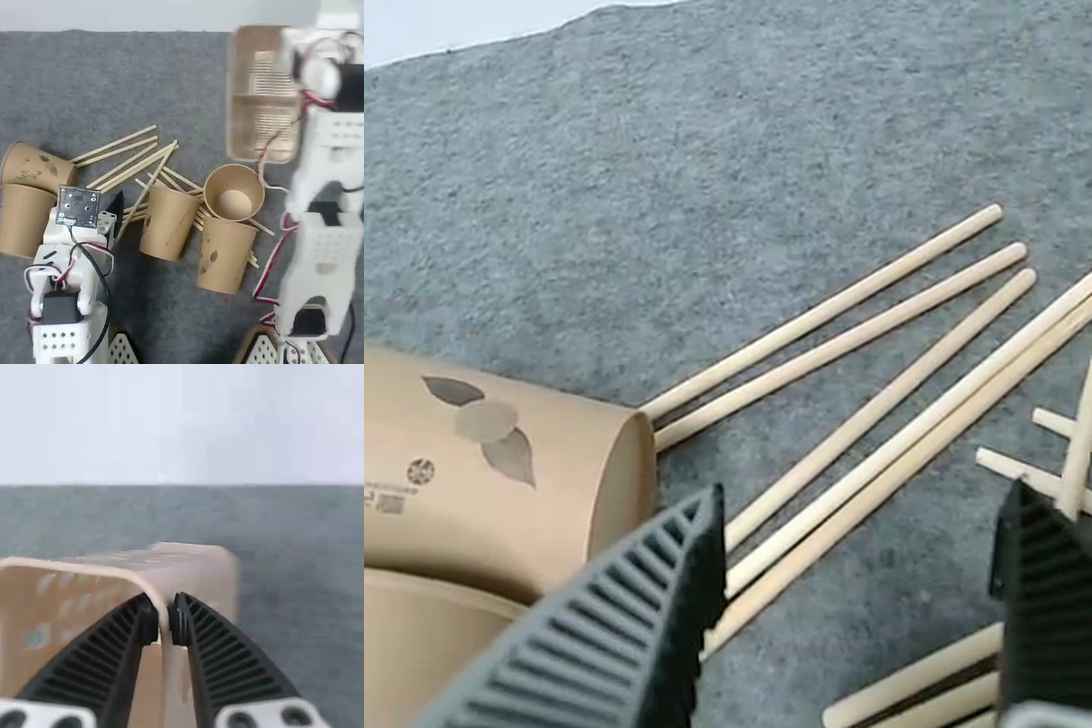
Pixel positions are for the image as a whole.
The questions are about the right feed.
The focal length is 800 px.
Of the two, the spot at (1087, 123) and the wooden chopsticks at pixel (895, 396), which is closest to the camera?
wooden chopsticks at pixel (895, 396)
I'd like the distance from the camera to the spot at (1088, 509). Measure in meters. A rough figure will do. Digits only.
0.19
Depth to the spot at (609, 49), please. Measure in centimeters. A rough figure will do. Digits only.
39
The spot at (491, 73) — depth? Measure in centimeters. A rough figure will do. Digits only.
40
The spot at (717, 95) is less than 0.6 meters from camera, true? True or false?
True
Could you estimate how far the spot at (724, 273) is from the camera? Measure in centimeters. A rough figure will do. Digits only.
27
